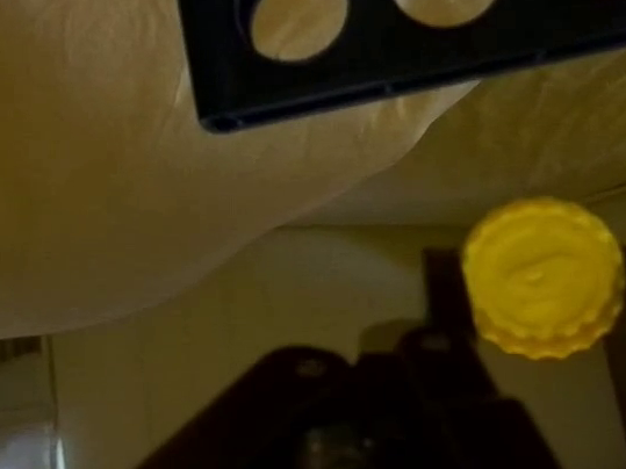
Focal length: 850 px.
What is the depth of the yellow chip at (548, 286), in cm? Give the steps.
Actual size ≈ 3.0 cm
Endpoints: (527, 199), (565, 358)
Size in the image = √((565 − 527)² + (358 − 199)²) = 163 px
Distance from the camera = focal length × actual size / size in the image = 850 × 3.0 / 163 = 15.6 cm
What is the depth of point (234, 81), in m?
0.189
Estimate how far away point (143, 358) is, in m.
1.435
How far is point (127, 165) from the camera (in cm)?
50.3
